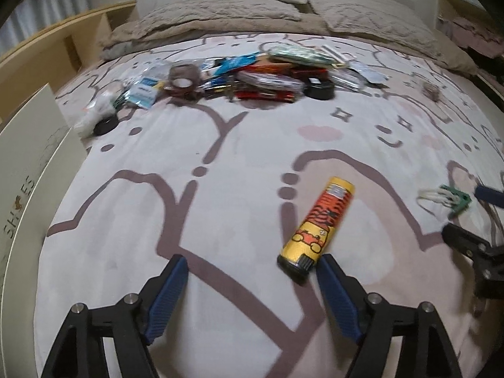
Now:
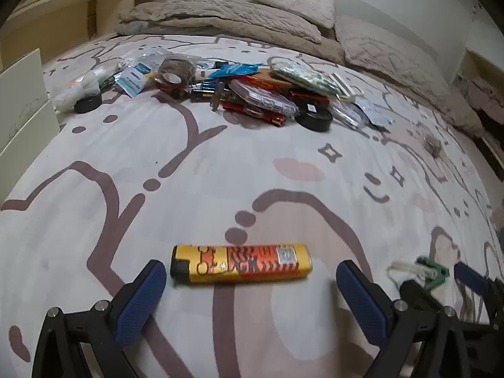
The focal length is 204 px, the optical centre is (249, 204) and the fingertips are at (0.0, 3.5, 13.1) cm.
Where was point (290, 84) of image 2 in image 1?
[289, 64]
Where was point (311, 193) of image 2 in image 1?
[337, 150]
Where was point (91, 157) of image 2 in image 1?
[131, 165]
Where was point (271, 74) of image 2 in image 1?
[270, 58]
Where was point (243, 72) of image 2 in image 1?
[245, 63]
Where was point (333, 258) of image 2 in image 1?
[369, 196]
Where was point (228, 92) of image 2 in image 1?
[239, 83]
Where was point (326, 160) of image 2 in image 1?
[340, 121]
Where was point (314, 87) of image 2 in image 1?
[311, 61]
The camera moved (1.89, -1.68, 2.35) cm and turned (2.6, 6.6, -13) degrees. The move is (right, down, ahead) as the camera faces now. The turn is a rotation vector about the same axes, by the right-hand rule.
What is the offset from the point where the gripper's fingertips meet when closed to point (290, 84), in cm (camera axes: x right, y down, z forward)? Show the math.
In image 1: (289, 64)
Lens distortion: too large to triangulate
Depth ≈ 23.8 cm
Right of the camera ≈ 5.5 cm
Down from the camera ≈ -16.1 cm
From the fingertips = (right, down, depth) - fingertips = (5.5, -16.1, 23.8) - (0.0, 3.5, 13.1) = (5.5, -19.6, 10.7) cm
Between the fingers? no
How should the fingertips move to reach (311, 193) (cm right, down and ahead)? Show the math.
In image 1: (337, 150)
Lens distortion: too large to triangulate
Depth ≈ 15.9 cm
Right of the camera ≈ 5.0 cm
Down from the camera ≈ -0.8 cm
From the fingertips = (right, down, depth) - fingertips = (5.0, -0.8, 15.9) - (0.0, 3.5, 13.1) = (5.0, -4.3, 2.8) cm
Between the fingers? no
